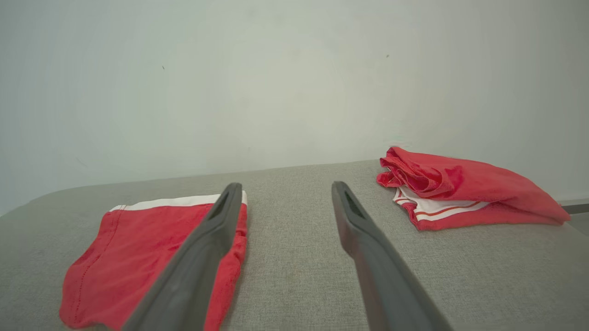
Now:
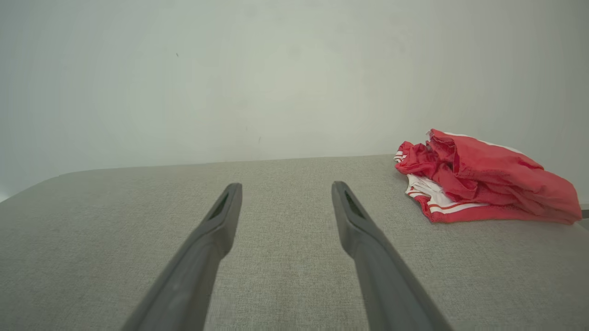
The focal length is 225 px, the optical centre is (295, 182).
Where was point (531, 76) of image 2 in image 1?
[516, 75]
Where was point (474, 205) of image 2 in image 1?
[461, 210]
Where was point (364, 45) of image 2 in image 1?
[349, 51]
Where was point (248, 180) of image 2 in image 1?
hidden
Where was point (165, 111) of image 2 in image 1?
[154, 125]
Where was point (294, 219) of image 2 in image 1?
[281, 232]
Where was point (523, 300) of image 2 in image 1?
[512, 310]
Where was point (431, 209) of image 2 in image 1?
[418, 217]
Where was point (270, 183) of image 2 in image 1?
[258, 195]
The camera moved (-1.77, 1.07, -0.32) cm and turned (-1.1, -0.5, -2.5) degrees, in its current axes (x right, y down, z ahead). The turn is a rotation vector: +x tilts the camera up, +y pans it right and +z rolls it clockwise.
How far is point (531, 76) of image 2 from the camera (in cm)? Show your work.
In image 1: (516, 75)
Lens distortion: too large to triangulate
Depth: about 52.6 cm
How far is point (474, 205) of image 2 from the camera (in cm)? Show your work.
In image 1: (461, 210)
Lens distortion: small
With the camera's turn undone = (461, 210) rotated by (1.1, 0.5, 2.5) degrees = (462, 213)
Disparity in x = 462 - 474 = -12 px
Pixels from centre = 462 - 295 = 167 px
Depth = (focal length * move right - pixels from centre * move ahead) / disparity = (225 * (-1.77) - 167 * (-0.32)) / (-12) = (-398.25 - (-53.44)) / (-12) = -344.81 / (-12) = 28.7 cm
